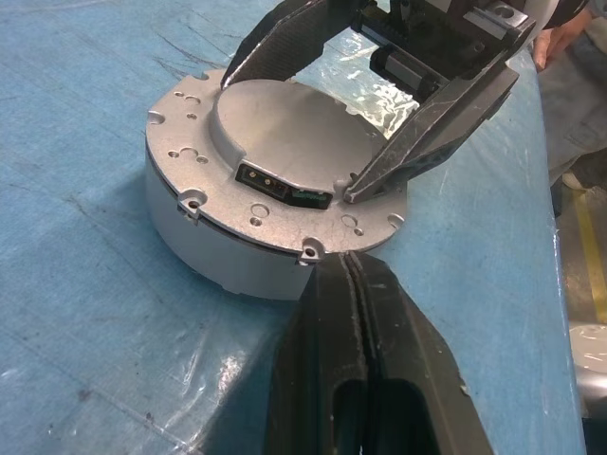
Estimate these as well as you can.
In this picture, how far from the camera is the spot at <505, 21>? 12.2 centimetres.
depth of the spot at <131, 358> 10.6 centimetres.
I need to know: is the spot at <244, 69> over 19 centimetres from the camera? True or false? False.
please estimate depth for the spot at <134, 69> 18.2 centimetres.
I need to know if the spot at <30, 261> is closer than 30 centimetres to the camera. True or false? True.
